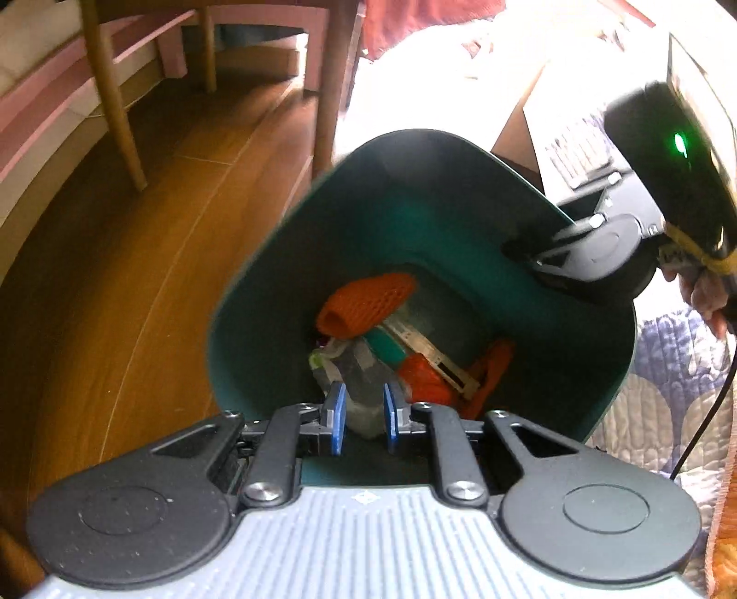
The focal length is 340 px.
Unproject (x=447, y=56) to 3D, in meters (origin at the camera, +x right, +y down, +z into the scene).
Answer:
(0.264, -0.828, 0.873)

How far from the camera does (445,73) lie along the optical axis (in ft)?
2.975

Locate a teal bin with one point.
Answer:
[460, 221]

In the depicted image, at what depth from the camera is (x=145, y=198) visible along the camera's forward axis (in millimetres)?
520

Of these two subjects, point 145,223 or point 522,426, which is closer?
point 522,426

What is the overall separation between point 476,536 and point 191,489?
0.056 metres

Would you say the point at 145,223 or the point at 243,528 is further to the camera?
the point at 145,223

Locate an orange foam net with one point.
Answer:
(368, 303)

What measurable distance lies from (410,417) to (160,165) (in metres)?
0.707

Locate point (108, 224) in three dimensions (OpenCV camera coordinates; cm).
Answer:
(-47.4, -15.9, 48.4)

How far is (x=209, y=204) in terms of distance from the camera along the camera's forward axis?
53.8 cm

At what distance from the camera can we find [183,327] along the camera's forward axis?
1.464 ft

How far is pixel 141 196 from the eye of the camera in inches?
20.49

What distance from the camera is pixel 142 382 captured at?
40.2 centimetres

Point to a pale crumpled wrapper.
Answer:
(363, 414)

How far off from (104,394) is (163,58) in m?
0.846

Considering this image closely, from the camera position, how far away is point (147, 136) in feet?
1.917

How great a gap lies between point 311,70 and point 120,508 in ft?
2.704

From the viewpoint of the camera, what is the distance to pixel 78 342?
1.299ft

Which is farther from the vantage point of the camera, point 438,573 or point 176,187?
point 176,187
